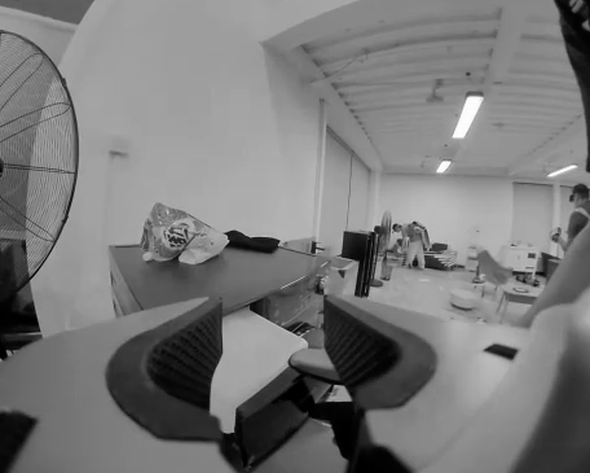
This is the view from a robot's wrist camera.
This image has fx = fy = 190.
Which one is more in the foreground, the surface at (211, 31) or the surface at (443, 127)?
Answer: The nearer one is the surface at (211, 31).
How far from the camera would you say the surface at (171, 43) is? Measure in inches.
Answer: The depth is 23.9 in.
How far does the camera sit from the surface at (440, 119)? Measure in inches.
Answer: About 93.7 in from the camera.
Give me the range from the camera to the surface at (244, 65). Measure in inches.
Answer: Roughly 41.2 in.
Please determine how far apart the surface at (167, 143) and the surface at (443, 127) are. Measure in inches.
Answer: Estimated: 152.6 in.
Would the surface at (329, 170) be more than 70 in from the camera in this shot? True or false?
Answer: true
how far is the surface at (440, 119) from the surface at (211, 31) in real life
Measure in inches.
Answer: Approximately 130.8 in.
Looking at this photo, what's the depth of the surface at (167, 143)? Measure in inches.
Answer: Around 31.3 in.
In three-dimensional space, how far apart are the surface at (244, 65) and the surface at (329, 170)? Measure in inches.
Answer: Looks like 77.9 in.
